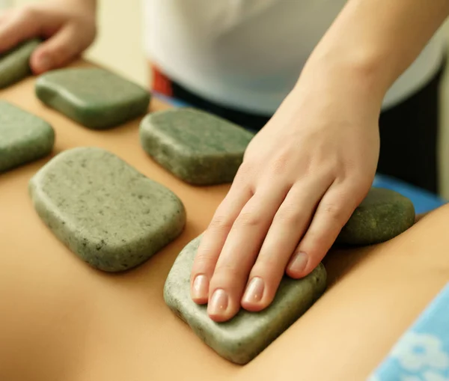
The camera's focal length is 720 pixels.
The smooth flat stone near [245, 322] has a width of 7.3 centimeters.
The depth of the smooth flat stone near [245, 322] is 38.8 centimeters.
